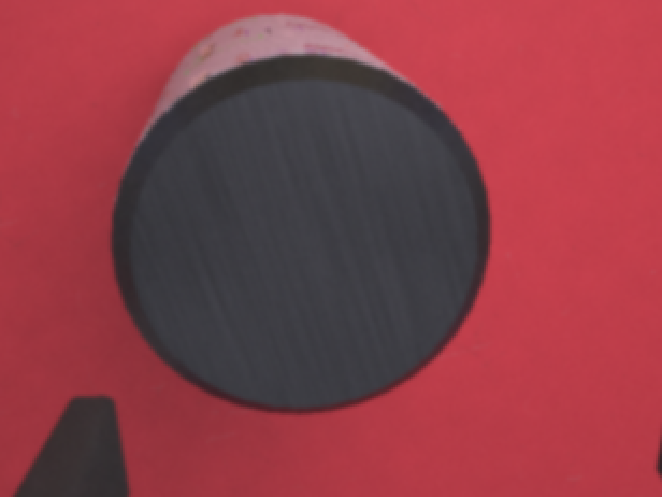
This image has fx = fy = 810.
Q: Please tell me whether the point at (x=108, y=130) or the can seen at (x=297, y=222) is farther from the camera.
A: the point at (x=108, y=130)
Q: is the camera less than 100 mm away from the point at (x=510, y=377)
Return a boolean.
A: false
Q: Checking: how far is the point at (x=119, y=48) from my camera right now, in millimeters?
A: 243 mm
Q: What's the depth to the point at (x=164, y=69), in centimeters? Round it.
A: 25 cm
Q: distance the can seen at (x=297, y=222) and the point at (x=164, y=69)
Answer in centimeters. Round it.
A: 12 cm
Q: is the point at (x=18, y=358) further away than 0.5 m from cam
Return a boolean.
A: false
